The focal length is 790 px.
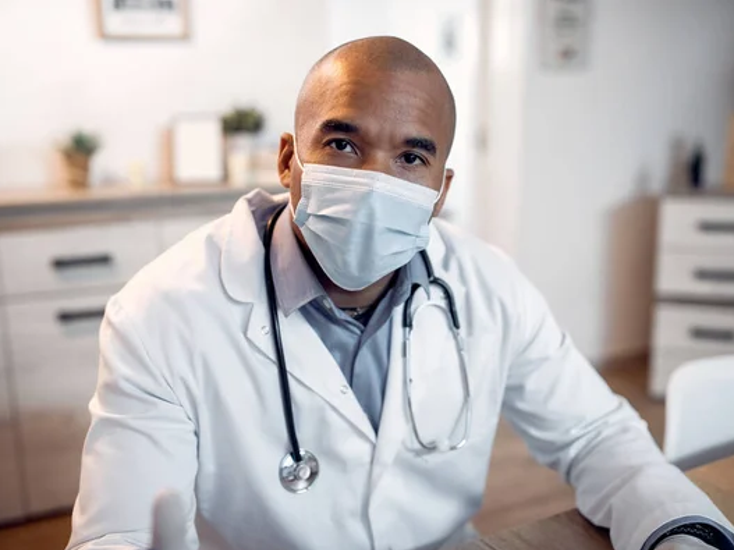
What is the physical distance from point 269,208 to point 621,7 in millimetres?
2401

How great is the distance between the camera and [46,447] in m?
2.27

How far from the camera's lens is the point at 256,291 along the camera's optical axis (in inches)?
44.0

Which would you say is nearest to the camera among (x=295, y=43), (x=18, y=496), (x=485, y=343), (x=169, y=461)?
(x=169, y=461)

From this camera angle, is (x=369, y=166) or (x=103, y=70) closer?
(x=369, y=166)

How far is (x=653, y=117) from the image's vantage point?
3.35 m

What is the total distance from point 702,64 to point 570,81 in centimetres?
75

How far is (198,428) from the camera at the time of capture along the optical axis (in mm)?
1079

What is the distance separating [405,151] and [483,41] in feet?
7.59

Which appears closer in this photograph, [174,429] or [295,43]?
[174,429]

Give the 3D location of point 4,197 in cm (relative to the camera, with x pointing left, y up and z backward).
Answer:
(104, 22, -228)

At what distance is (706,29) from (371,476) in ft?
9.88

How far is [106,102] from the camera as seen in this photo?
261cm

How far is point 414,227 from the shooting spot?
108 centimetres

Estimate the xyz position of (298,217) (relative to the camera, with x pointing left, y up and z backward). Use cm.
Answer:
(9, 8, -109)

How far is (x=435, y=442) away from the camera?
3.82ft

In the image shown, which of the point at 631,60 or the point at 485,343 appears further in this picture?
the point at 631,60

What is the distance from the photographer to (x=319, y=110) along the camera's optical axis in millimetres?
1062

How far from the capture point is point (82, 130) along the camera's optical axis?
2.60 meters

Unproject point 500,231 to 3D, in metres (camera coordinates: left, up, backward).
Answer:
(-0.54, 0.18, -3.21)

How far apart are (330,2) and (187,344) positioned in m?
2.20

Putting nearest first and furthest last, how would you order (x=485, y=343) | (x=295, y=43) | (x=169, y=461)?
(x=169, y=461) < (x=485, y=343) < (x=295, y=43)

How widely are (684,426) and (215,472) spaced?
2.52 feet
